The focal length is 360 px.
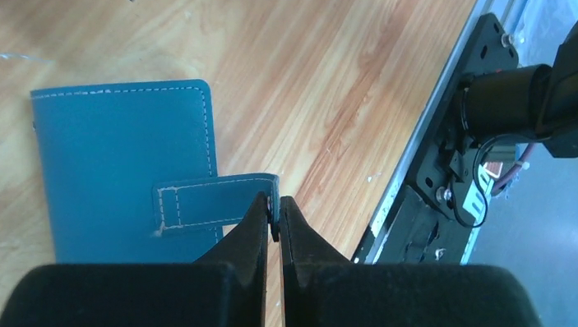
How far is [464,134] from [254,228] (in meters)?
0.269

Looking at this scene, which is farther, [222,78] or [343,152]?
[343,152]

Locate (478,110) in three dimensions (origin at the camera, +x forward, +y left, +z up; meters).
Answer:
(0.296, -0.157, 0.044)

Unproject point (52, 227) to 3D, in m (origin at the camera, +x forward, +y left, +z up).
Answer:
(0.141, 0.096, -0.026)

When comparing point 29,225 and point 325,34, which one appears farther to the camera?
point 325,34

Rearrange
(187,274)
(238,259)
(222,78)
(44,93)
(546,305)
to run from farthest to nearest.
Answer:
(546,305) > (222,78) > (44,93) > (238,259) > (187,274)

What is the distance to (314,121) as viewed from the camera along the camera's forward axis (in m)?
0.240

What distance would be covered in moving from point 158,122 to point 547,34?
477 millimetres

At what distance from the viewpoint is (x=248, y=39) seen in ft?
0.695

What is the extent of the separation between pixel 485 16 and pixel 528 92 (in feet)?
0.385

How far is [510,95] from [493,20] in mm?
114

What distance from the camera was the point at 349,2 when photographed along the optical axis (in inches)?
10.01

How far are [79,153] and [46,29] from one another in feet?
0.215

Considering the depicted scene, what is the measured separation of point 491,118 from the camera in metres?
0.290

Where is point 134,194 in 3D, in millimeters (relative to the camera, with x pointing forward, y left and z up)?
(144, 63, -13)

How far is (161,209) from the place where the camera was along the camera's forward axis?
14.4cm

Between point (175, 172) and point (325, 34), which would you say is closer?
point (175, 172)

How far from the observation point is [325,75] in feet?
0.802

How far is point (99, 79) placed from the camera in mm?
168

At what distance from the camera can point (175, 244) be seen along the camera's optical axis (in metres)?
0.148

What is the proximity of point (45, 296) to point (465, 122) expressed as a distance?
1.076ft

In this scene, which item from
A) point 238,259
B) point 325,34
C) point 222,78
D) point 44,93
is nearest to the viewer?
point 238,259

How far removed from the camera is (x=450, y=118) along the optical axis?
309mm
